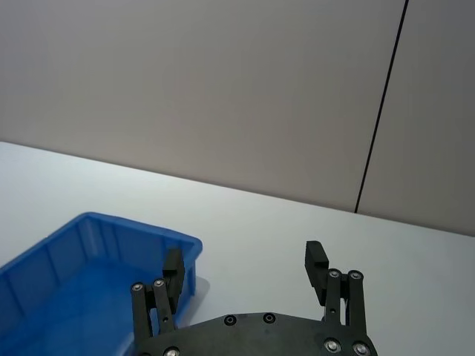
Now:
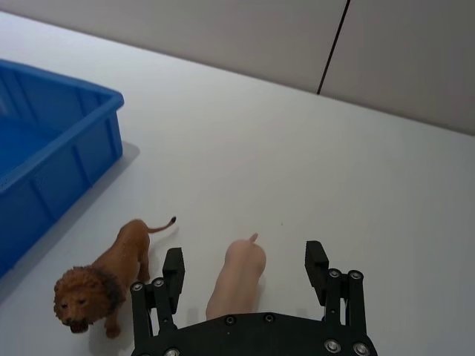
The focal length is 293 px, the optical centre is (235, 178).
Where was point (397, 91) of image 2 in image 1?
[431, 207]
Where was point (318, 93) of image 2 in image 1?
[355, 211]
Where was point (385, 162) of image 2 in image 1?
[439, 281]
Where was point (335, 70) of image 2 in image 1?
[369, 192]
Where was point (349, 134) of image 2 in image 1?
[396, 253]
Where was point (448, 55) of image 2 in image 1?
[471, 176]
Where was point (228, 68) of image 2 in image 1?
[271, 193]
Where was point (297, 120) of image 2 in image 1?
[344, 241]
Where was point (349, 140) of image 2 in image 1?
[397, 259]
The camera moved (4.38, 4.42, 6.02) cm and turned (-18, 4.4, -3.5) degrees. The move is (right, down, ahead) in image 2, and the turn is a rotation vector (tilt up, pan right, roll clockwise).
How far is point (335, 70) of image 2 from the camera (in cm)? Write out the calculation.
Match in image 1: (369, 192)
Lens distortion: small
Without the rotation = (369, 192) rotated by (18, -4.4, 3.5) degrees = (348, 107)
Disparity in y = 107 - 70 = 37 px
Pixels from centre = 107 - 178 = -71 px
Depth = (focal length * move down - pixels from centre * move ahead) / disparity = (293 * 4.42 - (-71) * 6.02) / 37 = (1295.06 - (-427.42)) / 37 = 1722.48 / 37 = 46.6 cm
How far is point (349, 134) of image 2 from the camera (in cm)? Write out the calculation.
Match in image 1: (396, 253)
Lens distortion: small
Without the rotation = (396, 253) rotated by (18, -4.4, 3.5) degrees = (361, 167)
Disparity in y = 167 - 134 = 33 px
Pixels from centre = 167 - 178 = -11 px
Depth = (focal length * move down - pixels from centre * move ahead) / disparity = (293 * 4.42 - (-11) * 6.02) / 33 = (1295.06 - (-66.22)) / 33 = 1361.28 / 33 = 41.3 cm
